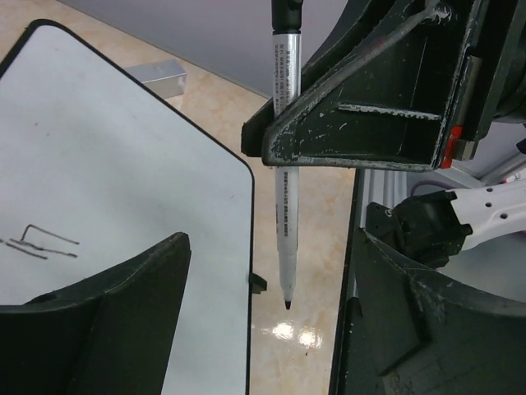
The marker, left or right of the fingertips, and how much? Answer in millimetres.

4 mm to the right

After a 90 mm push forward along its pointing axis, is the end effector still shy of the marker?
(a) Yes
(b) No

(b)

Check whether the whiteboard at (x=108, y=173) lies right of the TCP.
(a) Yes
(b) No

(b)

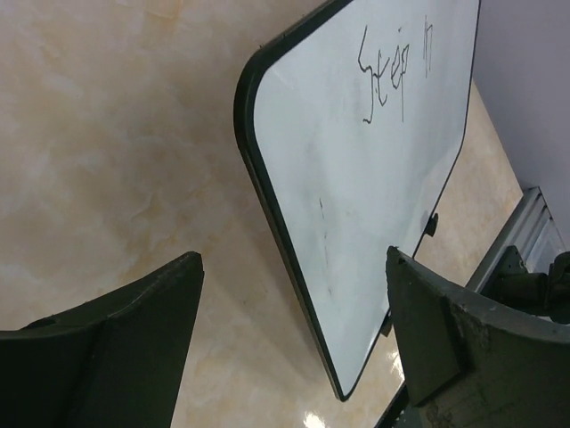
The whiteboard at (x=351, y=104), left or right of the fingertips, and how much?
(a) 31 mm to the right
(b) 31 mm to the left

(a)

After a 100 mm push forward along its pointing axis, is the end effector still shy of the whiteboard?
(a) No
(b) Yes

(a)

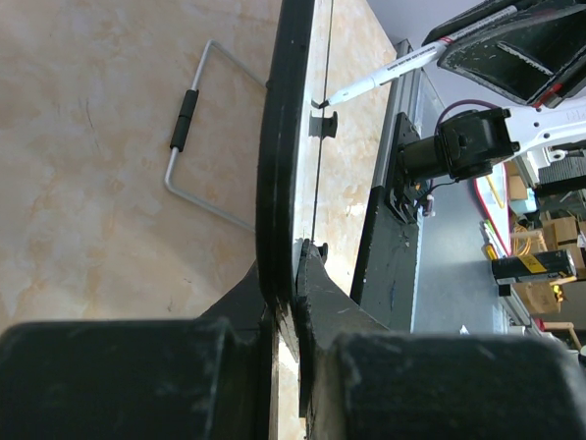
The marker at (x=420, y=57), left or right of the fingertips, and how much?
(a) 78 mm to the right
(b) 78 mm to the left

(a)

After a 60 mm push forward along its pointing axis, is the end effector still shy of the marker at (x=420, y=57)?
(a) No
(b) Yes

(b)

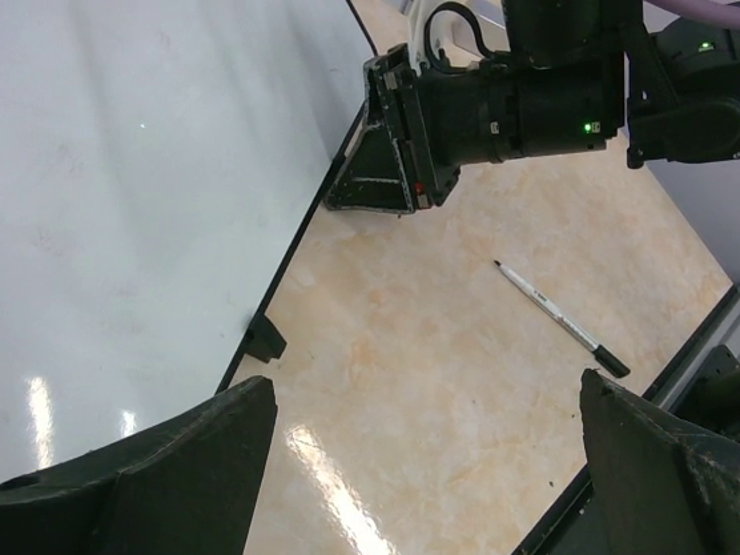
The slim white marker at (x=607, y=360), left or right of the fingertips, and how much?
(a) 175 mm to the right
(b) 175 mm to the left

(a)

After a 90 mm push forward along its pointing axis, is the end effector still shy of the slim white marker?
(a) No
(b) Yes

(b)

